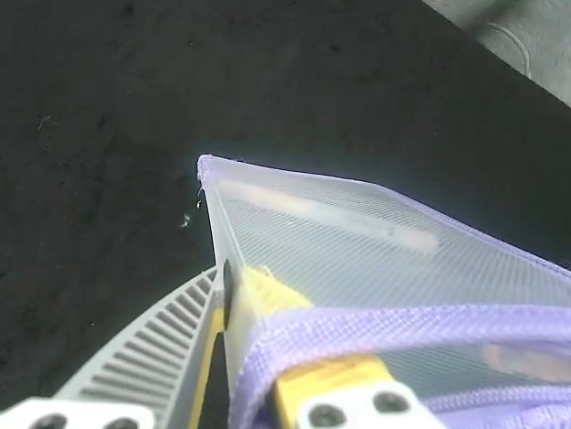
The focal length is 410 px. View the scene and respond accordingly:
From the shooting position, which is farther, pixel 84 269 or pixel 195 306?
pixel 84 269

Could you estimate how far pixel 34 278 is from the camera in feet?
0.893

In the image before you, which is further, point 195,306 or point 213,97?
point 213,97

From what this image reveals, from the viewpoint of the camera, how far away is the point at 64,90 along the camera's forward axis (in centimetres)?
29.2

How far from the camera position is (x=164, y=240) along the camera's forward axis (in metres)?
0.288

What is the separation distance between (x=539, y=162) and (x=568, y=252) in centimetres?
7.3

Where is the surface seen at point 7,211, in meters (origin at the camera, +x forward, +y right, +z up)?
(0.275, -0.186, 0.002)

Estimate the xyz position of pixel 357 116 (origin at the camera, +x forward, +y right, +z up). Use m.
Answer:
(0.321, 0.056, 0.075)

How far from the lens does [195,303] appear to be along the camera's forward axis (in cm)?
11.6

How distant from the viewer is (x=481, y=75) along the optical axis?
0.342 metres

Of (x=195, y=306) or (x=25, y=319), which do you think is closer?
(x=195, y=306)

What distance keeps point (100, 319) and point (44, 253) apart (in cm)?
5.8

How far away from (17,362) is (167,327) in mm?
226

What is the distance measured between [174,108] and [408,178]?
0.184 m

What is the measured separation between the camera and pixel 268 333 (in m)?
0.091

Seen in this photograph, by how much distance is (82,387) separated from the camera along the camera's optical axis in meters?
0.082

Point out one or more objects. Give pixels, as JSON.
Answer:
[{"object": "pouch", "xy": [377, 251]}]

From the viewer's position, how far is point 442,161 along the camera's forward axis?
326 mm
